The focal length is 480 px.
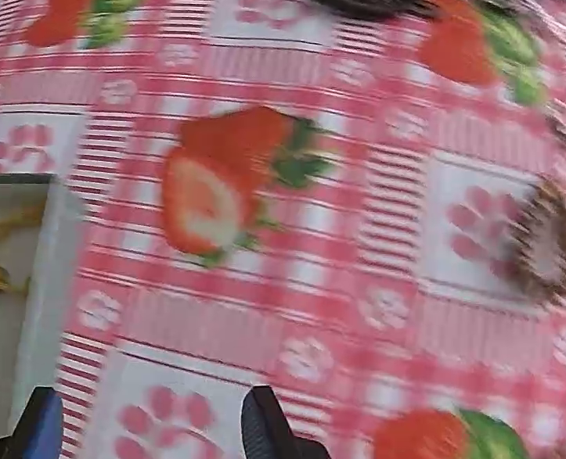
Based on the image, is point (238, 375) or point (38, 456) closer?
point (38, 456)

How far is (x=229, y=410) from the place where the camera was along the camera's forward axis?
0.631ft

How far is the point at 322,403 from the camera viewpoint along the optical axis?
0.19 m

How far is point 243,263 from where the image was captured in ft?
0.71

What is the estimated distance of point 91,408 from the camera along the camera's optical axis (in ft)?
0.63

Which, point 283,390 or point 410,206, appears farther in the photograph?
point 410,206

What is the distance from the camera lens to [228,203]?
0.745 ft

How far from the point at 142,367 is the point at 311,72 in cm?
17.4

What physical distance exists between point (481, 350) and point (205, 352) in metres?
0.12

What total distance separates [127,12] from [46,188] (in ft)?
0.48

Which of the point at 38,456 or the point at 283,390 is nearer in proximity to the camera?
the point at 38,456

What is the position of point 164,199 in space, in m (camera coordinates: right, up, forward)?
(-0.057, 0.015, 0.230)

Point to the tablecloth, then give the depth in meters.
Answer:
(320, 255), 0.216 meters

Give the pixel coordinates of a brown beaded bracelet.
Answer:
(547, 247)

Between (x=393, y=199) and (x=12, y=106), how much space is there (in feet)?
0.75

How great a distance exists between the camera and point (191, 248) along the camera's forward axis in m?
0.22

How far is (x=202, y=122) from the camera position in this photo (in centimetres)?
24.4

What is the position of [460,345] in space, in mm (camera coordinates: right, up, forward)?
(81, -48, 200)

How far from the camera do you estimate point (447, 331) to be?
20.3cm
